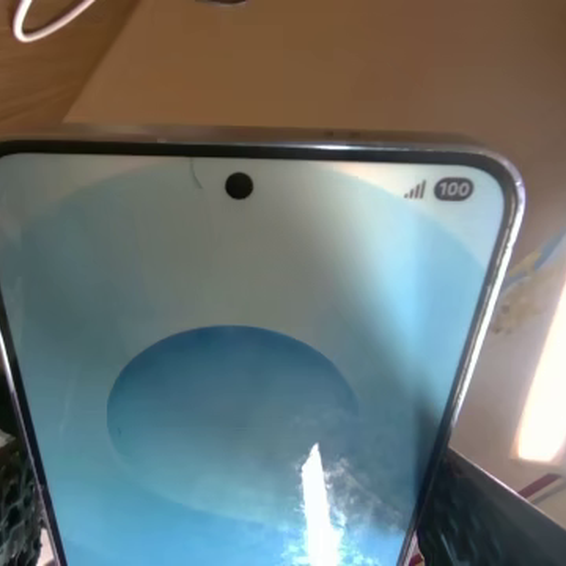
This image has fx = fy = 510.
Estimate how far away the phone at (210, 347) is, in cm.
7.4
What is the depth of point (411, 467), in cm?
8.3
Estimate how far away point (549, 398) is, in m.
1.99
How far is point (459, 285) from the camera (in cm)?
6.8
